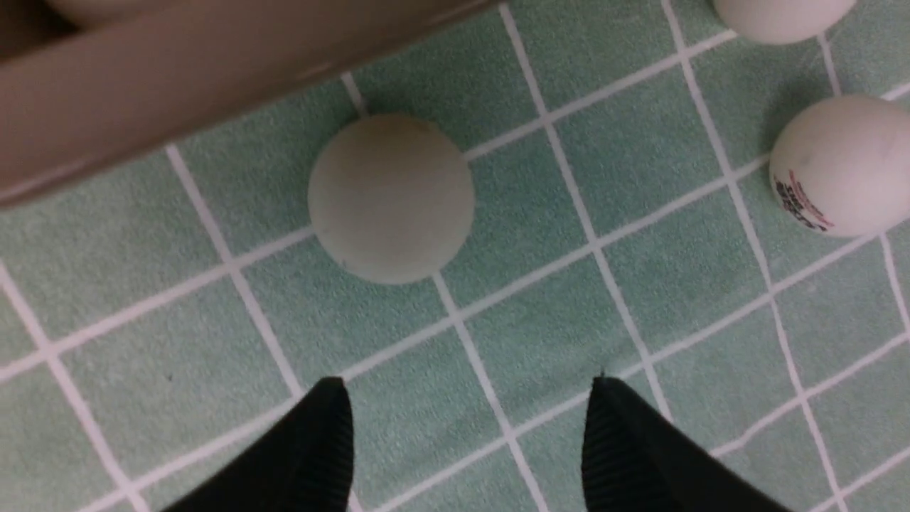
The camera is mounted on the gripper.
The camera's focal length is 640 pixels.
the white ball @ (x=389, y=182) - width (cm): 3.9
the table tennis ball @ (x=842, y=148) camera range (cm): 17.2
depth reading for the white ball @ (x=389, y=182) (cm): 14.0
